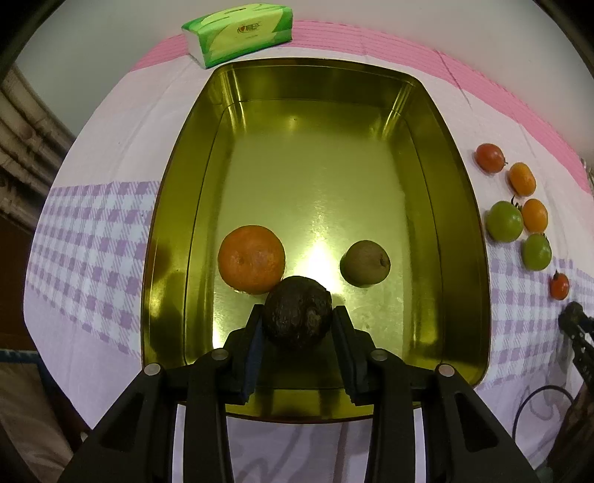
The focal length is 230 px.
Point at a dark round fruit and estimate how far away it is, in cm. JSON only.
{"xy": [299, 315], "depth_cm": 10.2}
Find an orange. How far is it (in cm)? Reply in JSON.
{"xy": [252, 258], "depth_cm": 11.2}
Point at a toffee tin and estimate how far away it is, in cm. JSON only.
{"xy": [460, 208], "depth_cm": 11.5}
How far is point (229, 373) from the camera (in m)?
0.07
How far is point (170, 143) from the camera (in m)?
0.17
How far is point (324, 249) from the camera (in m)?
0.14
